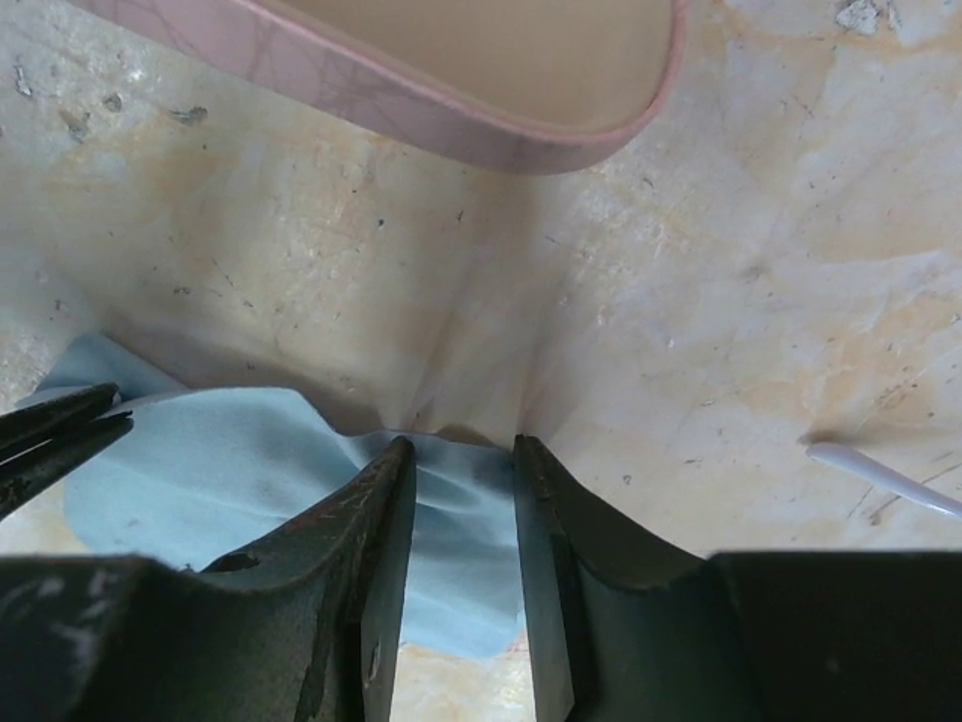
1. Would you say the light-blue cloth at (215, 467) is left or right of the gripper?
Left
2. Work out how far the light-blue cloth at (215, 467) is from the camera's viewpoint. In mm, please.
~145mm
